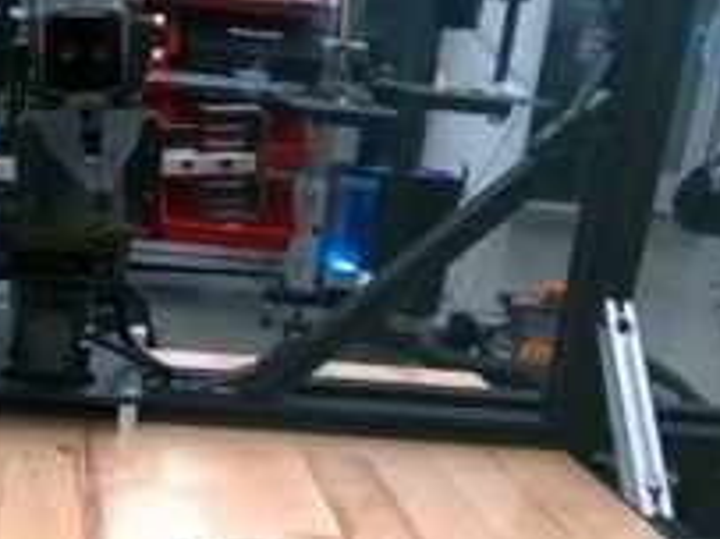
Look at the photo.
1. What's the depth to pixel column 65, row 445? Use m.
0.694
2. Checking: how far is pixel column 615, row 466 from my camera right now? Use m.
0.814
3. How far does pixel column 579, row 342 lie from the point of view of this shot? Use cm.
82.7
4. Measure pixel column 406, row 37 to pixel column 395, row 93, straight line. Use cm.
51.1
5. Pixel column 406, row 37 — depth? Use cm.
486.0
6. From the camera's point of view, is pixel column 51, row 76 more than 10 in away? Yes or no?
yes
